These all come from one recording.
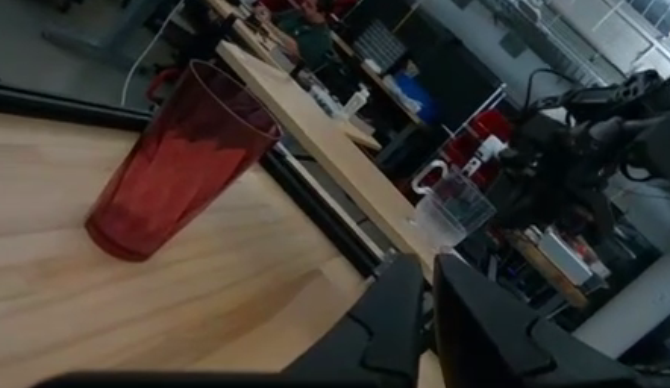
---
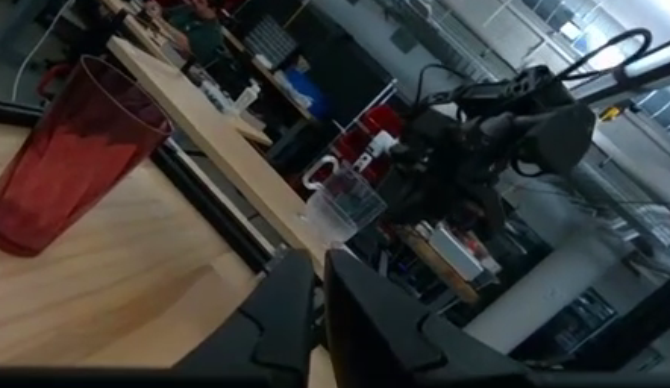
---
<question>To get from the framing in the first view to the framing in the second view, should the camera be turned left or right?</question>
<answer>Right</answer>
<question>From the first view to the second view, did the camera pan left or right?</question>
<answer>Right</answer>
